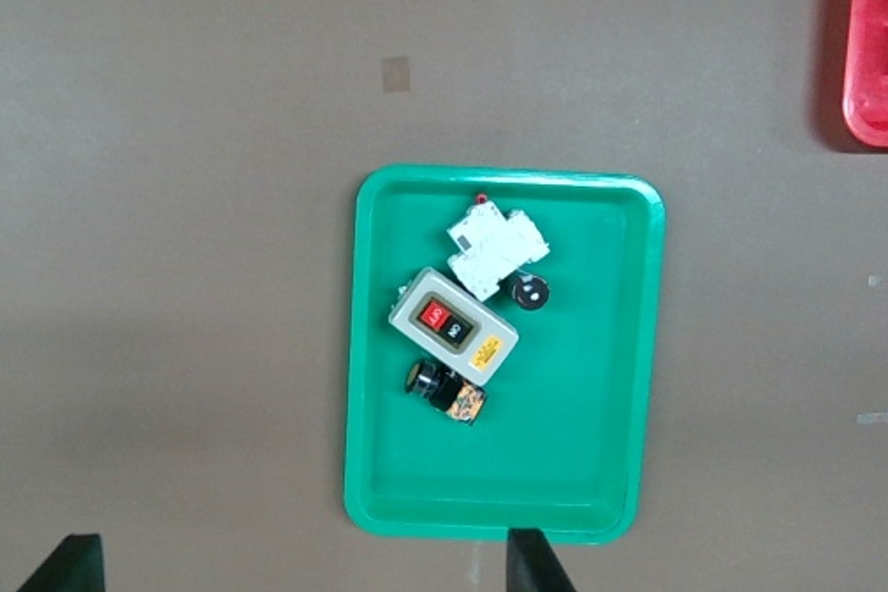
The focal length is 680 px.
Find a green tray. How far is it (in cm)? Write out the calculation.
Pixel: (551, 454)
Endpoints: (494, 538), (512, 171)
Apparent size = √((512 - 494)² + (538 - 171)²) = 367 px
Physical size ≈ 33.1 cm
Distance = focal length · physical size / apparent size = 680 · 33.1 / 367 = 61.3 cm
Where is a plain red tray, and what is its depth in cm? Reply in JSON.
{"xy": [876, 86], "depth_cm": 58.2}
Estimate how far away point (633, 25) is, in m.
0.58
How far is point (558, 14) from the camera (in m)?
0.58
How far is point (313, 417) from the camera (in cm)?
63.3
